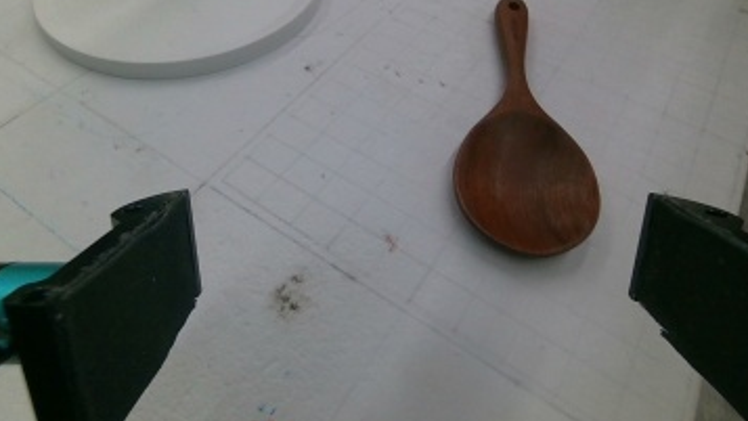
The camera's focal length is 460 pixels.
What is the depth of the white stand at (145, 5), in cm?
31.9
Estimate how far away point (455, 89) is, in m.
0.293
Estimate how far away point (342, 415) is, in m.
0.182
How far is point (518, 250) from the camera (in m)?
0.213
